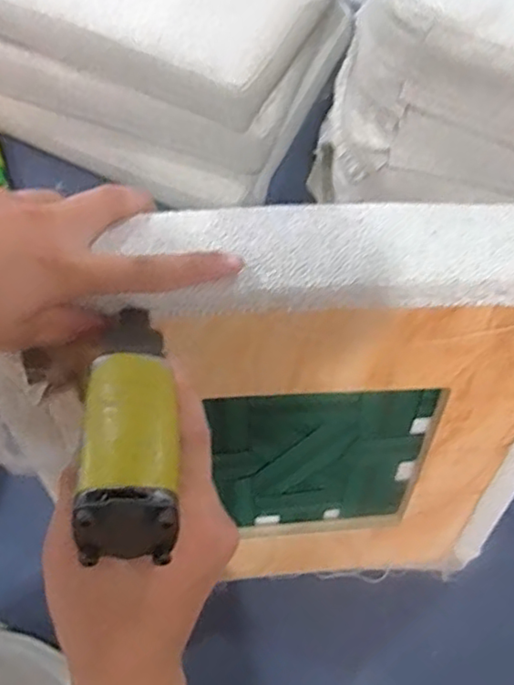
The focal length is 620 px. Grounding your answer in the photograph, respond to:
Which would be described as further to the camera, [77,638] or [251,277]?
[251,277]

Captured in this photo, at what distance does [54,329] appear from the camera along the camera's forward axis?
33.8 cm

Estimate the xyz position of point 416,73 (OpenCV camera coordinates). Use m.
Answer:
(0.141, -0.233, 0.570)

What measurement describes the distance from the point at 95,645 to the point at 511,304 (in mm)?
297

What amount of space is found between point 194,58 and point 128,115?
0.154m

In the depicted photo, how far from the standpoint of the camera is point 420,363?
415 mm

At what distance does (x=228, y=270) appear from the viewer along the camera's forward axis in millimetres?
347

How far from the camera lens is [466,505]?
0.580 m

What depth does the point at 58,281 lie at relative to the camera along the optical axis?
32.5cm

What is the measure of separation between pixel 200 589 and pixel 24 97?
0.788 m

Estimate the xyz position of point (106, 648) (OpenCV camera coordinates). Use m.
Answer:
(-0.072, 0.146, 0.286)

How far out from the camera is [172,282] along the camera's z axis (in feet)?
1.133

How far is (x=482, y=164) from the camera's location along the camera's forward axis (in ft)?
2.081

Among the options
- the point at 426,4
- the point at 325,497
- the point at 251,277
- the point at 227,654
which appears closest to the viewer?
the point at 251,277

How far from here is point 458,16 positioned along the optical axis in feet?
1.700

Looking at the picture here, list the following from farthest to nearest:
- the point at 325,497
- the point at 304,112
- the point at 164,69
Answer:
the point at 304,112 → the point at 164,69 → the point at 325,497

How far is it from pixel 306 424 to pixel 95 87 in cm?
56.1

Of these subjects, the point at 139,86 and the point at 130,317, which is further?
the point at 139,86

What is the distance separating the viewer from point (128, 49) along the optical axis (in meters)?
0.741

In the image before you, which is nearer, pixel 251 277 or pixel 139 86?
pixel 251 277

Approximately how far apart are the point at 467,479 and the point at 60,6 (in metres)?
0.677

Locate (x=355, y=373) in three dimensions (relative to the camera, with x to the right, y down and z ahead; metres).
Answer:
(0.067, 0.023, 0.421)

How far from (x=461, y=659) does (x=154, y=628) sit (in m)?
0.505
